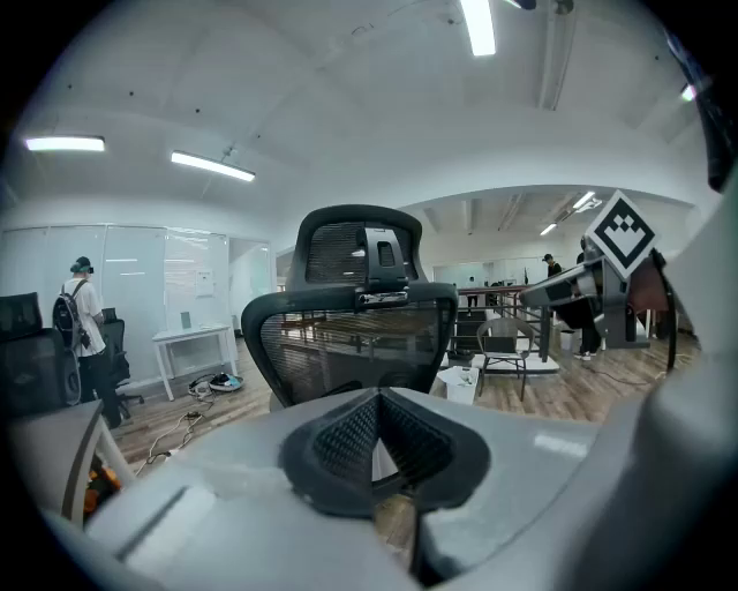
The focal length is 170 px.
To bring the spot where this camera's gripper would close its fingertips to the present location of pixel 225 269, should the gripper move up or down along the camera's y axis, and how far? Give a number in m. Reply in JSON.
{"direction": "up", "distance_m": 0.555}

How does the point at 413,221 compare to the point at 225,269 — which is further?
the point at 225,269

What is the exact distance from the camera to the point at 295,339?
0.303 m

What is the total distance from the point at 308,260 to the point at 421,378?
17.49 inches

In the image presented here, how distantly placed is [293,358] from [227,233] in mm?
3574

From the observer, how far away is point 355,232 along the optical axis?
1.074 feet

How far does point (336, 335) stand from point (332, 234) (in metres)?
0.198

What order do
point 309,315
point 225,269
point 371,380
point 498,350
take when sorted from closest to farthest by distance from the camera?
point 309,315
point 371,380
point 498,350
point 225,269

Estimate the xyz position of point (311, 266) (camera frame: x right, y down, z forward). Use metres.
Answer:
(-0.120, -0.063, 0.337)

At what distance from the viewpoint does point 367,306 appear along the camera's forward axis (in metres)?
0.298

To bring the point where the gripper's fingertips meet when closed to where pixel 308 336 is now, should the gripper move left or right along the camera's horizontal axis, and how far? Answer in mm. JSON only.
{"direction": "left", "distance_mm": 126}

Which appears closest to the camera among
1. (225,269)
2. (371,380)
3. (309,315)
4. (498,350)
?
(309,315)

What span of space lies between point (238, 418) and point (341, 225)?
1837 millimetres

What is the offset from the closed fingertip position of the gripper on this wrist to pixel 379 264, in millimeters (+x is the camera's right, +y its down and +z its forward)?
(6, -108, 177)

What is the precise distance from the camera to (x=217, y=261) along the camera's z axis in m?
2.442

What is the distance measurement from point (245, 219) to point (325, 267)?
3.701 m

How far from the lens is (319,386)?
1.173ft

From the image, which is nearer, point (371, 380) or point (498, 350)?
point (371, 380)

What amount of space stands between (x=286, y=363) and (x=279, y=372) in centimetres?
2.8

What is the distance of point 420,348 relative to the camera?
43.9cm

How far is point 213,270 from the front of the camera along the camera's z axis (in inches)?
94.32

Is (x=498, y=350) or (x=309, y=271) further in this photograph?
(x=498, y=350)

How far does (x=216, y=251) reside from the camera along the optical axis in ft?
7.939

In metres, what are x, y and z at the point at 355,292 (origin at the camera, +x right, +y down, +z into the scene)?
(-0.027, -0.008, 0.294)

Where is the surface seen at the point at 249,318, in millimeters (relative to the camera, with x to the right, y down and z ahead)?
(-210, 36, 264)

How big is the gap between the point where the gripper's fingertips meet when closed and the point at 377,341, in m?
0.273

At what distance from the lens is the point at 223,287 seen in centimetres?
253.5
